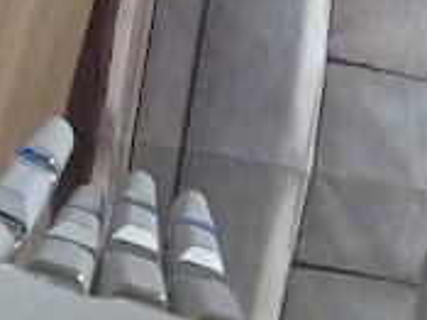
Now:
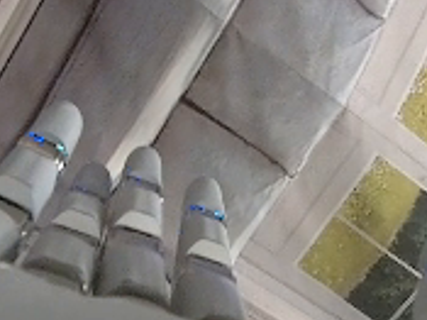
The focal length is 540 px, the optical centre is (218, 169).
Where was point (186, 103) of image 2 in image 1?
[299, 266]
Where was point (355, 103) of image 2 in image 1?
out of view
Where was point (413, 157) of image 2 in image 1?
out of view
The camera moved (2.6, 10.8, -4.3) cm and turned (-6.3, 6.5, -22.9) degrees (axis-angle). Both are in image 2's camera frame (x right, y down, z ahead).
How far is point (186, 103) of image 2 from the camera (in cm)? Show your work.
In image 1: (299, 266)
Lens distortion: small, but non-square pixels can throw off triangulation
Depth ≈ 58.0 cm
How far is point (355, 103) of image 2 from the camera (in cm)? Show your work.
In image 1: out of view, so can't triangulate
Depth ≈ 57.7 cm
